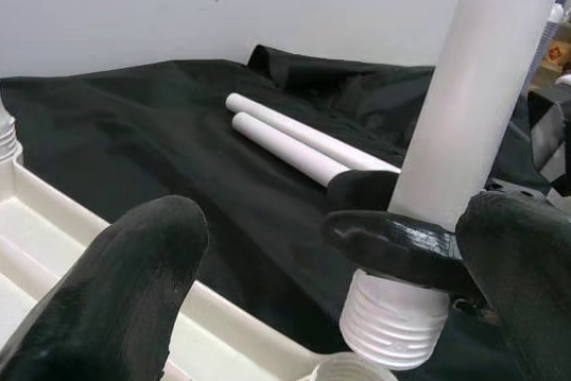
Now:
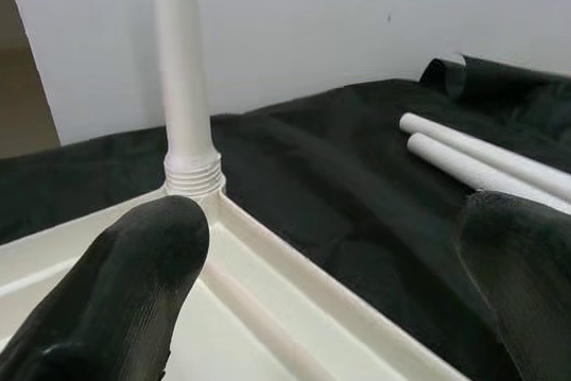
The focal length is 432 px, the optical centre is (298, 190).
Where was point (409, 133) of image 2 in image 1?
[234, 111]
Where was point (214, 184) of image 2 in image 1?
[6, 152]
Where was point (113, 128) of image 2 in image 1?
out of view
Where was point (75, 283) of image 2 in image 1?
on the gripper
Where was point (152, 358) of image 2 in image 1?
on the gripper
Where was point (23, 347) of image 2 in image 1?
on the gripper
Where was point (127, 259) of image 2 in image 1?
on the gripper
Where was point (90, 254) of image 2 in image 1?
on the gripper
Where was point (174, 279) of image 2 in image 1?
on the gripper
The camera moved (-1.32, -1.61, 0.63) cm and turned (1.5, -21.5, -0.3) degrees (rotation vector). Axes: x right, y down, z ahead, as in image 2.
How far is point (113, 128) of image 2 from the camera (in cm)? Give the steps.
In image 1: out of view, so can't triangulate
Depth ≈ 51.9 cm
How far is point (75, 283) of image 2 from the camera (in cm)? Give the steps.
In image 1: it moves with the camera, so can't triangulate
Depth ≈ 6.4 cm
